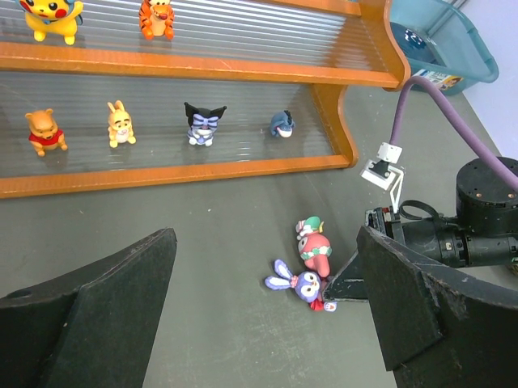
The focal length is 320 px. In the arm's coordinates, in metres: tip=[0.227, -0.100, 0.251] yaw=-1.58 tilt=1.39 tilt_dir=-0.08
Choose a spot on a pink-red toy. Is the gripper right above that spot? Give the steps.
Pink-red toy: pixel (316, 250)
Where the gripper would land: (190, 310)
Error right in the picture ≈ 0.138 m
Error up in the picture ≈ 0.073 m
Picture right, in the arm's axes = (cos(yaw), sin(yaw)) = (cos(-1.58), sin(-1.58)) = (-0.009, -1.000)
Picture up, in the arm's axes = (-sin(yaw), cos(yaw)) = (1.000, -0.009)
Move = error right × picture right + error up × picture up = 0.138 × (-0.009, -1.000) + 0.073 × (1.000, -0.009) = (0.072, -0.139) m
New position = tip + move = (0.227, -0.100) + (0.072, -0.139) = (0.299, -0.239) m
Distance to move = √(0.072² + (-0.139)²) = 0.157 m
Lined up (within 0.02 m)? 0.157 ≥ 0.02, so no
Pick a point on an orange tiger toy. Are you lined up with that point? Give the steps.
Orange tiger toy: pixel (155, 14)
Where the gripper would land: (190, 310)
Error right in the picture ≈ -0.081 m
Error up in the picture ≈ 0.201 m
Picture right, in the arm's axes = (cos(yaw), sin(yaw)) = (cos(-1.58), sin(-1.58)) = (-0.009, -1.000)
Picture up, in the arm's axes = (-sin(yaw), cos(yaw)) = (1.000, -0.009)
Move = error right × picture right + error up × picture up = -0.081 × (-0.009, -1.000) + 0.201 × (1.000, -0.009) = (0.202, 0.079) m
New position = tip + move = (0.227, -0.100) + (0.202, 0.079) = (0.429, -0.021) m
Distance to move = √(0.202² + 0.079²) = 0.217 m
Lined up (within 0.02 m)? 0.217 ≥ 0.02, so no
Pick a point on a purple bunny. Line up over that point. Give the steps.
Purple bunny: pixel (306, 283)
Where the gripper would land: (190, 310)
Error right in the picture ≈ 0.131 m
Error up in the picture ≈ 0.035 m
Picture right, in the arm's axes = (cos(yaw), sin(yaw)) = (cos(-1.58), sin(-1.58)) = (-0.009, -1.000)
Picture up, in the arm's axes = (-sin(yaw), cos(yaw)) = (1.000, -0.009)
Move = error right × picture right + error up × picture up = 0.131 × (-0.009, -1.000) + 0.035 × (1.000, -0.009) = (0.034, -0.131) m
New position = tip + move = (0.227, -0.100) + (0.034, -0.131) = (0.261, -0.231) m
Distance to move = √(0.034² + (-0.131)²) = 0.135 m
Lined up to begin with (within 0.02 m)? 0.135 ≥ 0.02, so no
